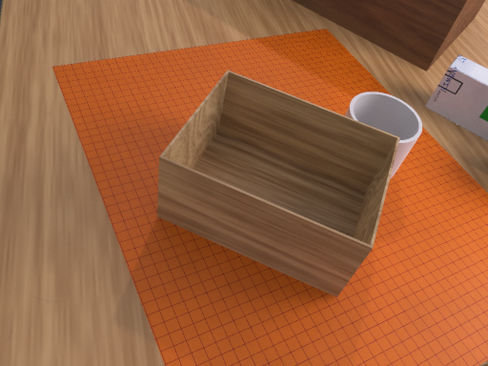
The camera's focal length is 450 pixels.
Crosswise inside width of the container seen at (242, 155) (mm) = 111
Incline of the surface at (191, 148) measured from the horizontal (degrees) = 90
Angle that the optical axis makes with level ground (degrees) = 49
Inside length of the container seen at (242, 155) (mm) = 146
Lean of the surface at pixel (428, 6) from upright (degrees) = 0
